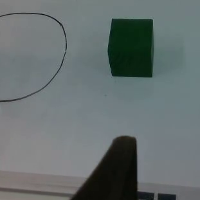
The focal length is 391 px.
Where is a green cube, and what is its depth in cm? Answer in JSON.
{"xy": [132, 47], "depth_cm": 42.9}
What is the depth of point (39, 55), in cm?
49.6
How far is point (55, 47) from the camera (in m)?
0.504
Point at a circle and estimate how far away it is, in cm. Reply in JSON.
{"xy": [63, 47], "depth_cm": 50.3}
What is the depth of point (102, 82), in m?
0.465
